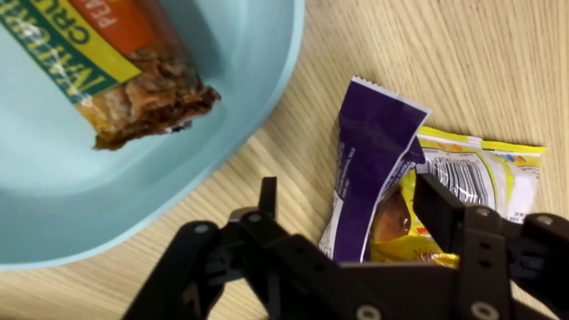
From the lens, the yellow snack bag located at [462, 173] is about 0.16 meters away.
The depth of the spot at [182, 186] is 0.14 meters.
From the lens, the spot at [486, 74] is about 0.18 meters away.
Comparing the spot at [510, 157] with the spot at [362, 178], the nearer to the camera is the spot at [362, 178].
